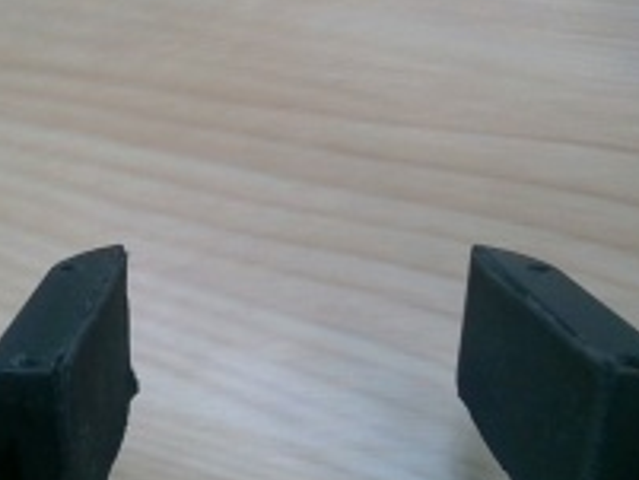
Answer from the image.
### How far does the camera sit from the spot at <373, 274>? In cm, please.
14.8 centimetres

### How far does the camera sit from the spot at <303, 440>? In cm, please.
12.9 centimetres

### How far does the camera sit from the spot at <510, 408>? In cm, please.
8.9 centimetres

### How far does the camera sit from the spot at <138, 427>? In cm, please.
13.5 centimetres

